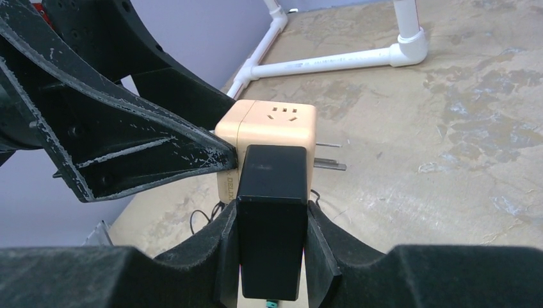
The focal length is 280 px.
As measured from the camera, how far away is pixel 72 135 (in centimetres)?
13.3

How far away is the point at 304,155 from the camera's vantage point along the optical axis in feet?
0.457

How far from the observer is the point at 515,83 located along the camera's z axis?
0.317 metres

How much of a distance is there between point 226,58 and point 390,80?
44.6 cm

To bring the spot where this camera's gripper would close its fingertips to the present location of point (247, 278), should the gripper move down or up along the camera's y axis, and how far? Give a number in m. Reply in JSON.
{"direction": "down", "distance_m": 0.033}

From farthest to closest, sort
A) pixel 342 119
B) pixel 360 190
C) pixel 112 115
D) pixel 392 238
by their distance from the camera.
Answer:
pixel 342 119 → pixel 360 190 → pixel 392 238 → pixel 112 115

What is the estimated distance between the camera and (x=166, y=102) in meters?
0.202

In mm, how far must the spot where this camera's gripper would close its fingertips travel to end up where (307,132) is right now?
44

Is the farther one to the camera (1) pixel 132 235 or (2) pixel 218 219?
(1) pixel 132 235

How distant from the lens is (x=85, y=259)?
0.034 meters

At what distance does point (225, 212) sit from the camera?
122mm

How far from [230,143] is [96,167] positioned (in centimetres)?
7.1

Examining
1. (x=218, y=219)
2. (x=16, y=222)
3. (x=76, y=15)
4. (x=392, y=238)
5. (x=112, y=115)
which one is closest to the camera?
(x=218, y=219)

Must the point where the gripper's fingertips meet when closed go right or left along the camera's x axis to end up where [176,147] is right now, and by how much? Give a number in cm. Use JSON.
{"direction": "left", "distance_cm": 5.0}

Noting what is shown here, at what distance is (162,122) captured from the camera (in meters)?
0.136

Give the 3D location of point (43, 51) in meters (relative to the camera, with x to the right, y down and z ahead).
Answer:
(-0.096, -0.044, 0.114)

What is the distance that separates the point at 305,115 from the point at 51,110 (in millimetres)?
127

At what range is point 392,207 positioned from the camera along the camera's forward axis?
0.314m

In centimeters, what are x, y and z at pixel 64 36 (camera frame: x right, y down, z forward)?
(-11.6, -6.7, 15.1)

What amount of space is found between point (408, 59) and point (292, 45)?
309 mm

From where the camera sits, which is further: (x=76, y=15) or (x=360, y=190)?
(x=360, y=190)

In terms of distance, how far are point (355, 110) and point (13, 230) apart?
0.674 meters

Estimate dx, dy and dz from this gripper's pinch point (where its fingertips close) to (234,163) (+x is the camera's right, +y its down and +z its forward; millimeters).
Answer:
(-21, -23, 2)

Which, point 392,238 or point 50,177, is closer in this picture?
point 392,238

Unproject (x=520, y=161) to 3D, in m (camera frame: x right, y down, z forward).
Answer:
(0.241, 0.004, 0.272)

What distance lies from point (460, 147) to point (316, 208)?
0.866ft

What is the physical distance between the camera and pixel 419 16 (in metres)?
0.467
